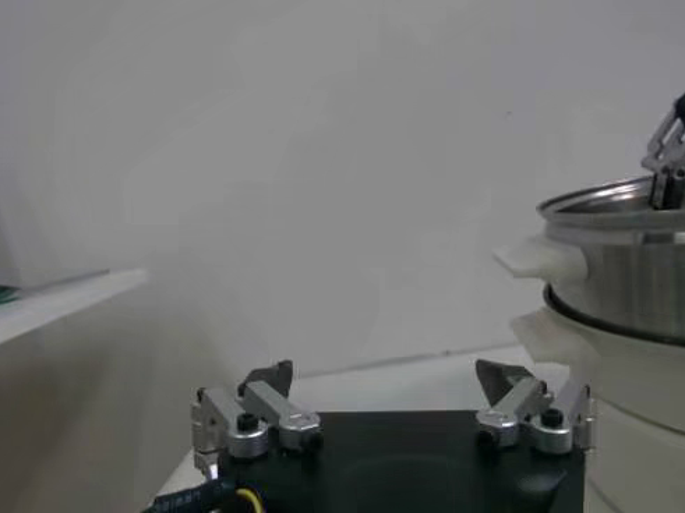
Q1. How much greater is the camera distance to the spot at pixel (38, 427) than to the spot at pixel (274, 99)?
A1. 118 mm

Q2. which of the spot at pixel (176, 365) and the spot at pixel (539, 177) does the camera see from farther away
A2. The spot at pixel (176, 365)

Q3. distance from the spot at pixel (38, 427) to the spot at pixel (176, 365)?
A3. 268 mm

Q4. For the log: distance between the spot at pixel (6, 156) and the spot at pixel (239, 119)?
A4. 358 mm

